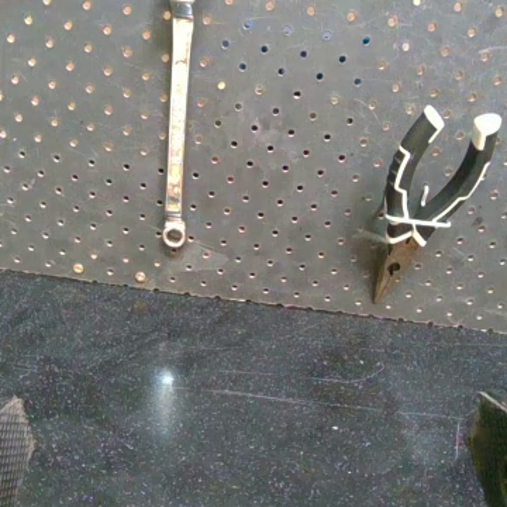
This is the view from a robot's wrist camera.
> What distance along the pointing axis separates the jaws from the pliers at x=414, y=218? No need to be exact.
Around 23 centimeters forward.
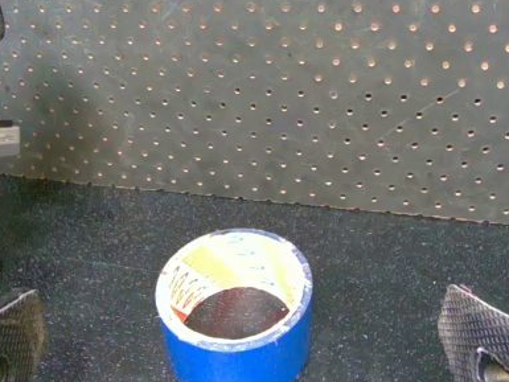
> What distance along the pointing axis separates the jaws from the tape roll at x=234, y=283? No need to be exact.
Around 15 centimeters forward.
